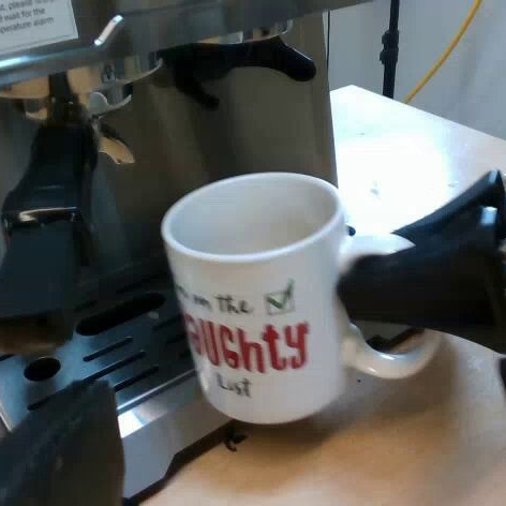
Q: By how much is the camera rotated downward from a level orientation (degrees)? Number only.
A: 33
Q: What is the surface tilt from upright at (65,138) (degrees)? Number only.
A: 81
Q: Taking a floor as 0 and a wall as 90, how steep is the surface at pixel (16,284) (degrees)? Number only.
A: 3
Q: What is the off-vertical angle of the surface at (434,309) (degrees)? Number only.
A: 14
